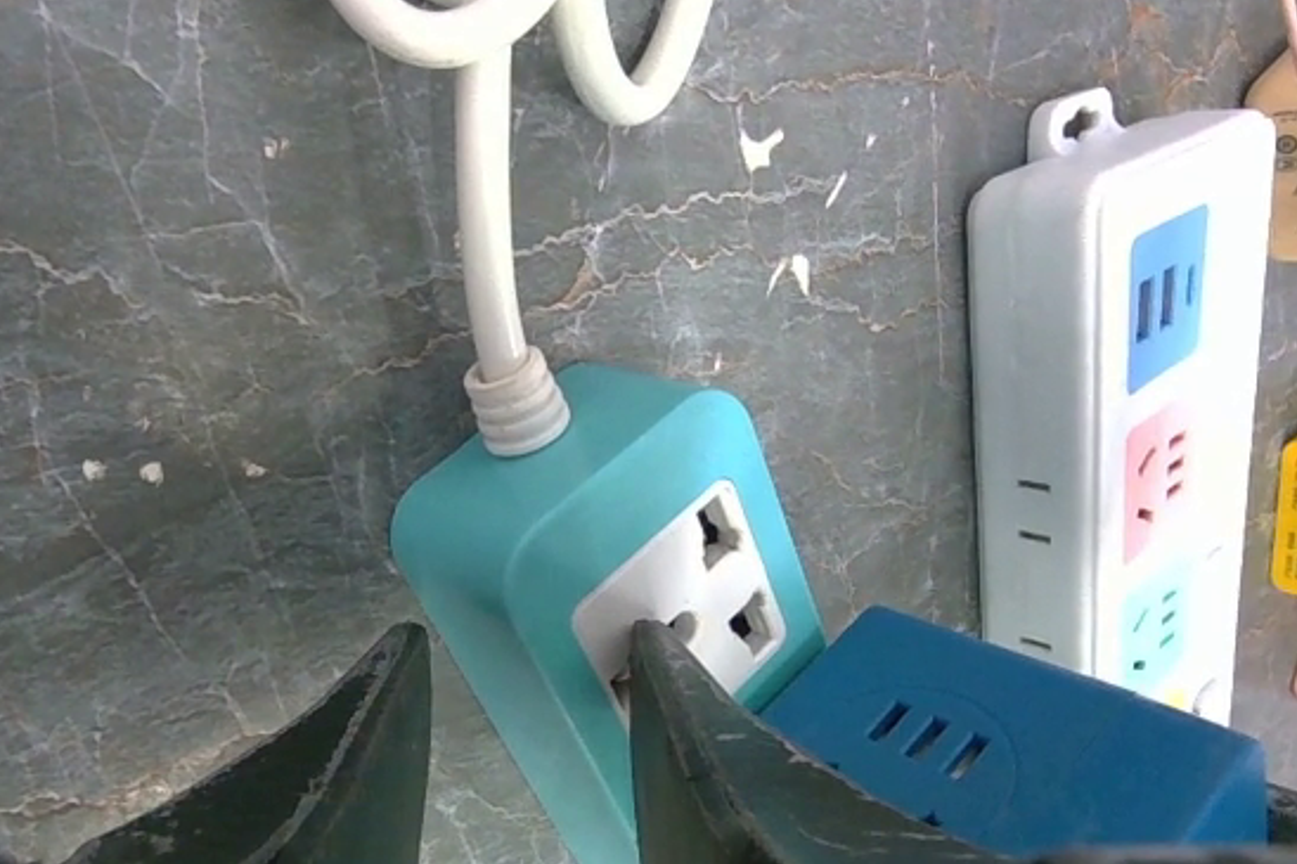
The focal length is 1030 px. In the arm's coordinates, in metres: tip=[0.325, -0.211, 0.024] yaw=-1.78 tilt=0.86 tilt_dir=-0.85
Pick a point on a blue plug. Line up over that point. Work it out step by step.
Blue plug: at (1018, 753)
Where the gripper would land: (523, 649)
Gap right in the picture ≈ 0.047 m
Gap up in the picture ≈ -0.010 m
Picture right, in the arm's axes = (cos(yaw), sin(yaw)) = (cos(-1.78), sin(-1.78)) = (-0.208, -0.978)
Picture up, in the arm's axes = (-sin(yaw), cos(yaw)) = (0.978, -0.208)
Move = gap right * picture right + gap up * picture up = 0.047 * (-0.208, -0.978) + (-0.010) * (0.978, -0.208) = (-0.020, -0.044) m
Target = tip + move = (0.325, -0.211) + (-0.020, -0.044) = (0.305, -0.255) m
Length of the move = sqrt((-0.020)^2 + (-0.044)^2) = 0.048 m
Already lined up (within 0.02 m)? 0.048 >= 0.02, so no
